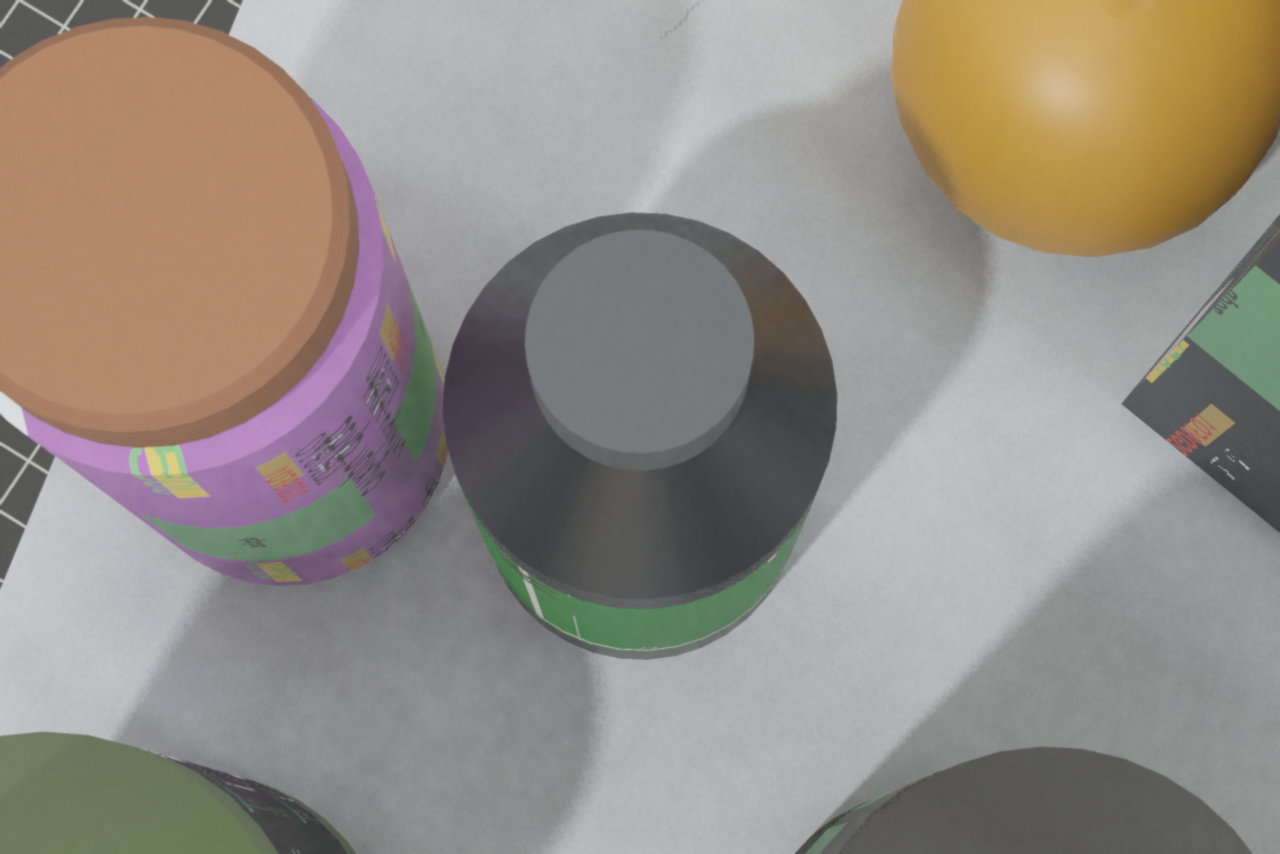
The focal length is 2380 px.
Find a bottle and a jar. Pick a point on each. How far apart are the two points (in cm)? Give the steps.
Bottle: at (640, 429), depth ≈ 30.9 cm
Jar: at (210, 302), depth ≈ 30.2 cm
Difference across the image ≈ 5.7 cm
Depth difference = 30.9 − 30.2 = 0.7 cm
Total distance = √(difference across the image² + depth difference²) = √(5.7² + 0.7²) = 5.7 cm
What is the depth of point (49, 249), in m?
0.303
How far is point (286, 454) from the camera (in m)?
0.329
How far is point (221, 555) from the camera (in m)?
0.396
